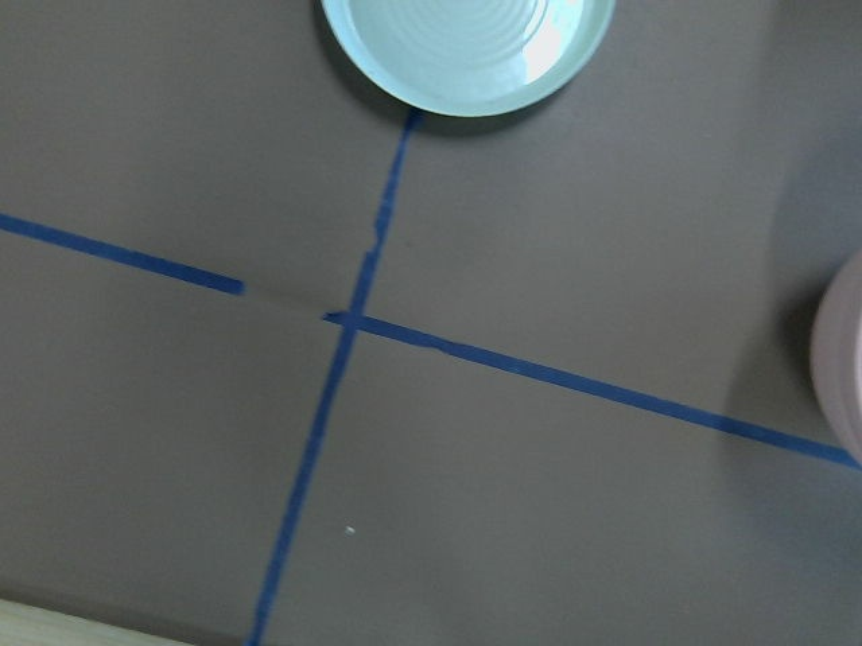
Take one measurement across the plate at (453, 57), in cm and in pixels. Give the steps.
Real size: about 14.9 cm
Opposite edges: (350, 58), (589, 58)
Size in the image = 589 - 350 = 239 px
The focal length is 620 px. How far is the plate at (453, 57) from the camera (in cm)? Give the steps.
Depth = focal length * real size / size in the image = 620 * 14.9 / 239 = 38.7 cm
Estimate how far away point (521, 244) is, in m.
0.41
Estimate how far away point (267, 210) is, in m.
0.40
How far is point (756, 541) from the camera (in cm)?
41.6
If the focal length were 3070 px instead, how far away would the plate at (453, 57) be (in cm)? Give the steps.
Depth = focal length * real size / size in the image = 3070 * 14.9 / 239 = 191.4 cm
